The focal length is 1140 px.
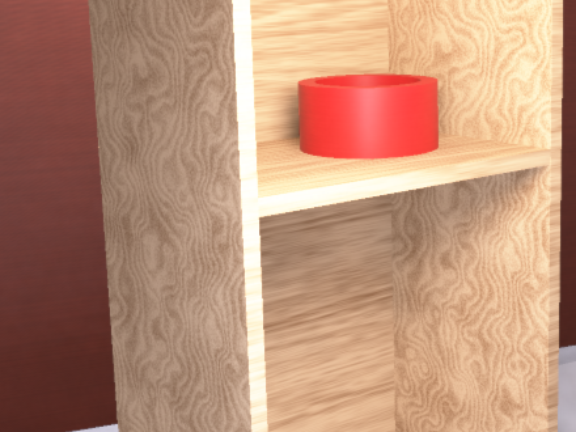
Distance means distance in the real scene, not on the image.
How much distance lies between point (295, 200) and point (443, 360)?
0.306 meters

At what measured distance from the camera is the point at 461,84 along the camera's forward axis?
85.2 centimetres

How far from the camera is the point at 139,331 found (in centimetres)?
77.9

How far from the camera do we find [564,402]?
1172 millimetres

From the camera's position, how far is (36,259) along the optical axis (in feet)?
4.495

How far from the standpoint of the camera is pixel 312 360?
0.922 metres

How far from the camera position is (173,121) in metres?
0.697

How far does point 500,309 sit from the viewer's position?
2.800 feet

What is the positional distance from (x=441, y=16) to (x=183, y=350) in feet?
1.065

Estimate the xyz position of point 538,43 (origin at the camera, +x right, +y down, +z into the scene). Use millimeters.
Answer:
(174, -120, 781)

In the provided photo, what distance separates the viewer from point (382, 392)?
0.971 meters

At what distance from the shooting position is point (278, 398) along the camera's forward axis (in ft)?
2.979

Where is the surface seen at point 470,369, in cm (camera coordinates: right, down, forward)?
(14.4, 12.2, 89.3)

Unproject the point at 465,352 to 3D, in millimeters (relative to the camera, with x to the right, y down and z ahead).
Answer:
(140, 108, 895)
